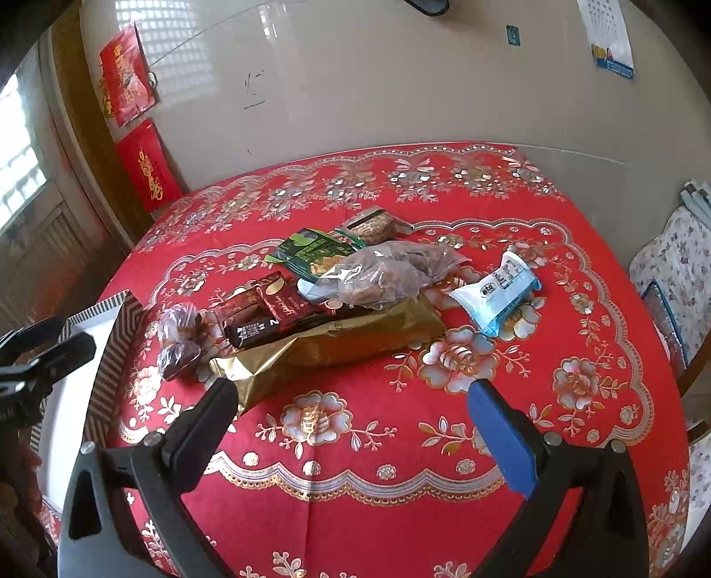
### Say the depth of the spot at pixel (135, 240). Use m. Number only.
0.615

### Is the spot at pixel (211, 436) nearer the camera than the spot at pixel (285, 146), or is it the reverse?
spot at pixel (211, 436)

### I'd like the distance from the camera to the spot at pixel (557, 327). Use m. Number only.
0.184

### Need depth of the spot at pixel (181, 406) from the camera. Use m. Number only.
0.201

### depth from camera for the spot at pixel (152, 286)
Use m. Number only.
0.336

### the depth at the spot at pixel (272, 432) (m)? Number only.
0.178

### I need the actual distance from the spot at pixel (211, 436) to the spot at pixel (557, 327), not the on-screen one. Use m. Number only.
0.249

